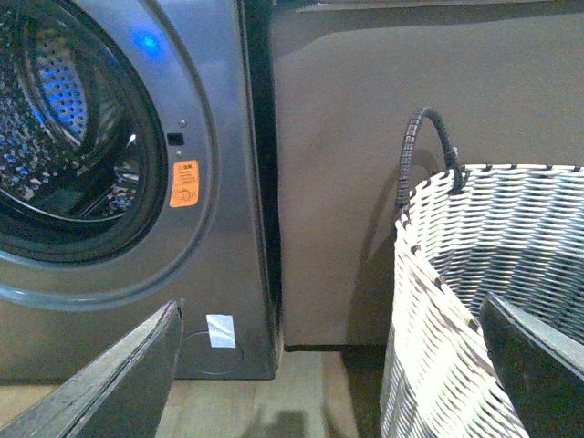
By what amount is the surface at (533,260) deeper than the woven basket at (457,301)? Reply in plain English.
Estimated 28.4 cm.
Depth to the surface at (83,28), please. Reply in plain English.
37.2 cm, roughly.
Range to the surface at (164,21)? Reply in plain English.
35.9 cm, roughly.
